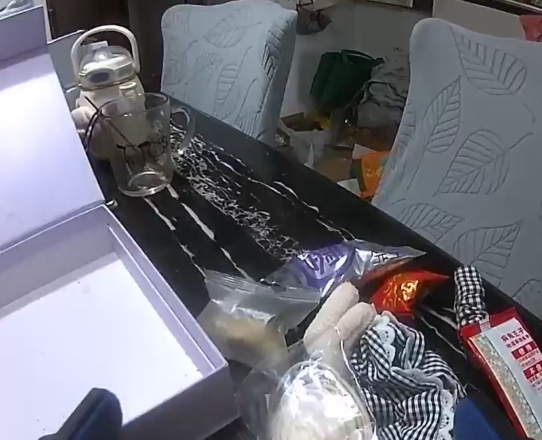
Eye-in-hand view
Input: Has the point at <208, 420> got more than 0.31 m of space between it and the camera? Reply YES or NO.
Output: NO
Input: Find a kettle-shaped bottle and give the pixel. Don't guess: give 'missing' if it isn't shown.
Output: <106, 69>
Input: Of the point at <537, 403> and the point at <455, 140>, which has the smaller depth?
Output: The point at <537, 403>
